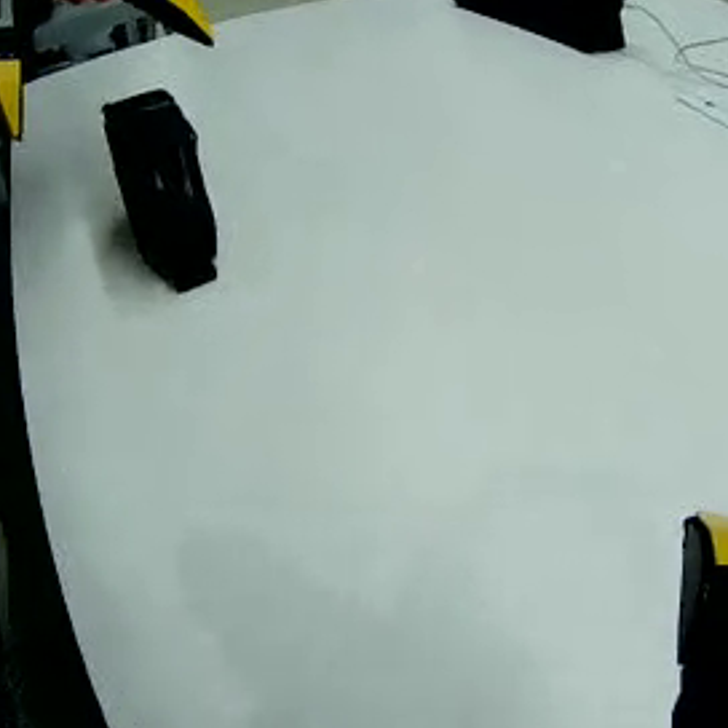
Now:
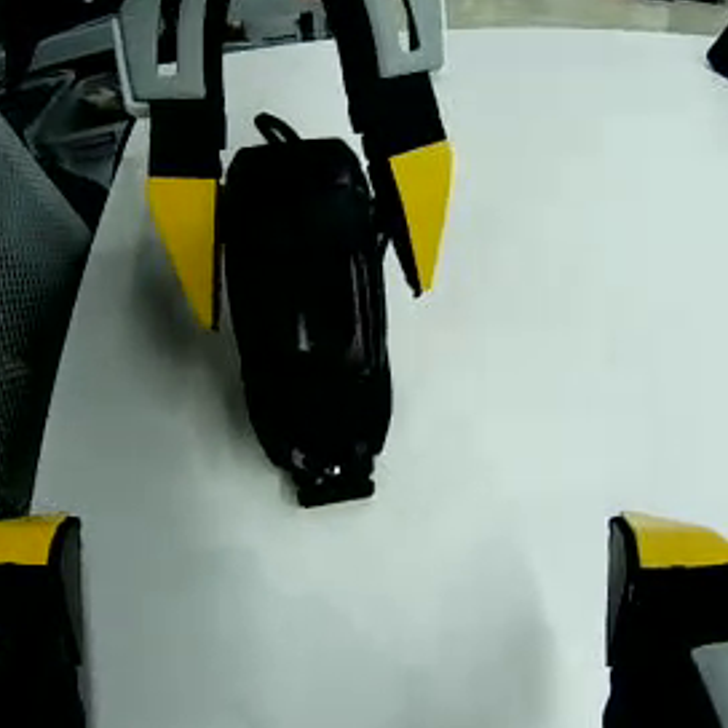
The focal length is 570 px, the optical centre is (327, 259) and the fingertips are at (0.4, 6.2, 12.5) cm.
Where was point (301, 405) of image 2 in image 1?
[165, 231]
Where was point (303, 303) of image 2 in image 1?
[156, 163]
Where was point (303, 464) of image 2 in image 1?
[175, 272]
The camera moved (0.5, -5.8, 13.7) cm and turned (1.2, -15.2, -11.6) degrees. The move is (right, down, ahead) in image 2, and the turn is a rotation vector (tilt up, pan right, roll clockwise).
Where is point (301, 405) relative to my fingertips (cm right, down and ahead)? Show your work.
Same point in image 1: (165, 231)
Lens distortion: small
Corrected for the turn = (165, 231) rotated by (-1.2, 15.2, 11.6) degrees = (327, 228)
Parallax in y = 228 − 405 = -177 px
Pixels from centre = 228 − 259 = -31 px
Depth = (focal length × move down − pixels from centre × move ahead) / parallax = (570 × (-5.8) − (-31) × 13.7) / (-177) = (-3306 − (-424.7)) / (-177) = -2881.3 / (-177) = 16.3 cm
Right of the camera = (x − centre x) × depth / focal length = (301 − 327) × 16.3 / 570 = -0.7 cm
Down from the camera = (y − centre y) × depth / focal length = (405 − 259) × 16.3 / 570 = 4.2 cm
Offset = (right, down, depth) − fingertips = (-0.7, 4.2, 16.3) − (0.4, 6.2, 12.5) = (-1.1, -2.0, 3.8) cm
Is that point where the fingertips would close? no
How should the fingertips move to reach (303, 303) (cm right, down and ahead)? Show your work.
Same point in image 1: (156, 163)
Lens distortion: small
Corrected for the turn = (156, 163) rotated by (-1.2, 15.2, 11.6) degrees = (332, 162)
Parallax in y = 162 − 303 = -141 px
Pixels from centre = 162 − 259 = -97 px
Depth = (focal length × move down − pixels from centre × move ahead) / parallax = (570 × (-5.8) − (-97) × 13.7) / (-141) = (-3306 − (-1328.9)) / (-141) = -1977.1 / (-141) = 14.0 cm
Right of the camera = (x − centre x) × depth / focal length = (303 − 327) × 14.0 / 570 = -0.6 cm
Down from the camera = (y − centre y) × depth / focal length = (303 − 259) × 14.0 / 570 = 1.1 cm
Offset = (right, down, depth) − fingertips = (-0.6, 1.1, 14.0) − (0.4, 6.2, 12.5) = (-1.0, -5.1, 1.5) cm
Is that point where the fingertips would close? no
